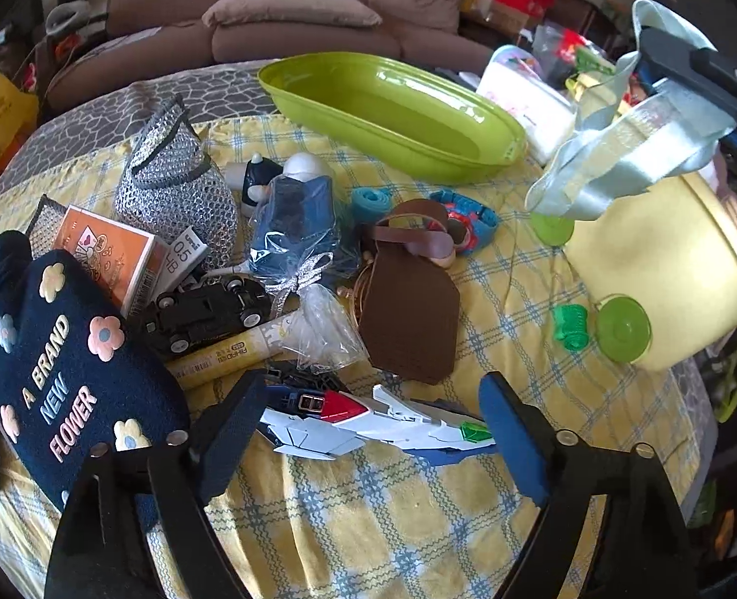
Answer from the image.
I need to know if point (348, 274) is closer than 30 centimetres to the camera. yes
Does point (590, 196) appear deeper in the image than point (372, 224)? no
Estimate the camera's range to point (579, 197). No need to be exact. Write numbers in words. ten centimetres
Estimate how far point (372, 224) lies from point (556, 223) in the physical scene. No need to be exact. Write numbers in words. eighteen centimetres
